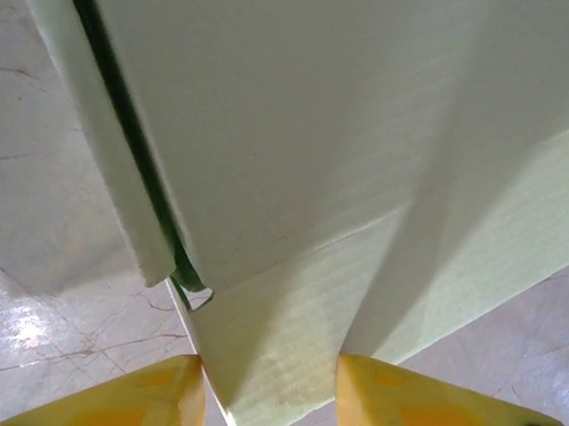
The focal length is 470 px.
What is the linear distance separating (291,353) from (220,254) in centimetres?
3.0

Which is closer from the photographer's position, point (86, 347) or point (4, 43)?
point (4, 43)

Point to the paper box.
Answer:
(345, 94)

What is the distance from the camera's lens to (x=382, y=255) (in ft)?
0.309

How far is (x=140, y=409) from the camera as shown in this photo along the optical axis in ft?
0.227

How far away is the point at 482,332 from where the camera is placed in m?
0.183

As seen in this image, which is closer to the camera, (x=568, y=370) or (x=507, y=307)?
(x=507, y=307)

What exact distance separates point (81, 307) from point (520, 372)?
18.3 cm

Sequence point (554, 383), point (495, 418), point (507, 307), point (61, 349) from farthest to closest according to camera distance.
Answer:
point (554, 383)
point (507, 307)
point (61, 349)
point (495, 418)

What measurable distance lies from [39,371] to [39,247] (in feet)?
0.107

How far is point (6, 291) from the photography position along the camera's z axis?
0.102 m

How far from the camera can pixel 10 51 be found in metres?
0.087

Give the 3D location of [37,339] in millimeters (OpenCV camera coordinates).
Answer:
(-58, 30, 108)

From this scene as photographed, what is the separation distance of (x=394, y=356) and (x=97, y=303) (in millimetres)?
71

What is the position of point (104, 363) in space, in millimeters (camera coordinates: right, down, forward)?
(-46, 38, 118)

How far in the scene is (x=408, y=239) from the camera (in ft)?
0.313

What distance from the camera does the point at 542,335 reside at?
0.661ft

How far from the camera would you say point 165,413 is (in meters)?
0.068
